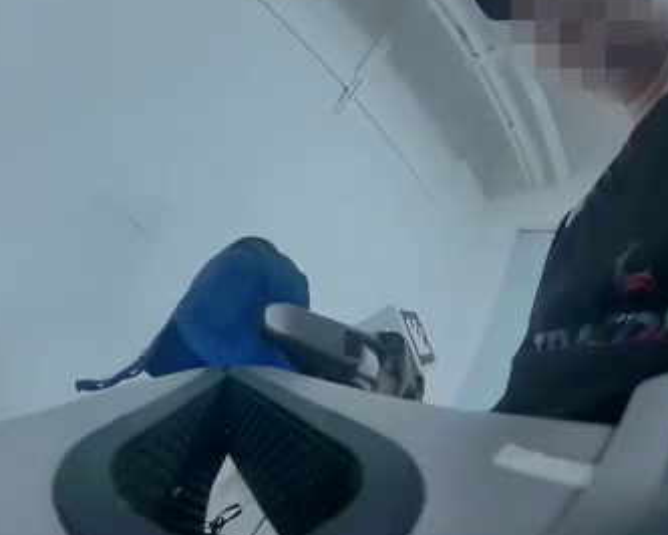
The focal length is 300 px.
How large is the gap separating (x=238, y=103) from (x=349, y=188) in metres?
0.550

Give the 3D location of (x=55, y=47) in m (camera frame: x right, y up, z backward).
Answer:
(-0.809, 0.695, -0.518)

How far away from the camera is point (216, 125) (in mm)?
882

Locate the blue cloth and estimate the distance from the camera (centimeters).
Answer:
[220,314], 16.1 centimeters

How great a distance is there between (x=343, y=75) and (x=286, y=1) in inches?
15.33

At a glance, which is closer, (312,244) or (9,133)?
(9,133)

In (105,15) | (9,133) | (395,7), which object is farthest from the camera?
(395,7)

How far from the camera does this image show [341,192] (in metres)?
1.221

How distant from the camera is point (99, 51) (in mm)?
609

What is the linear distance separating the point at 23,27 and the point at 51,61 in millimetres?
184

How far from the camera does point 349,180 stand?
123.9 cm

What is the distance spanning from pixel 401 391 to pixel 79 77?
43.25 inches

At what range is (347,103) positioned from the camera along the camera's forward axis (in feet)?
3.935

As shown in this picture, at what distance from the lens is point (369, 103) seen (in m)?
1.267

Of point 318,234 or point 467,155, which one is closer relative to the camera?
point 318,234

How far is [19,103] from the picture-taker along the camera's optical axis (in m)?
0.487

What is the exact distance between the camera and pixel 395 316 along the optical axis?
0.273m

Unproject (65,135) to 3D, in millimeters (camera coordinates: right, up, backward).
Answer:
(-762, 386, -598)
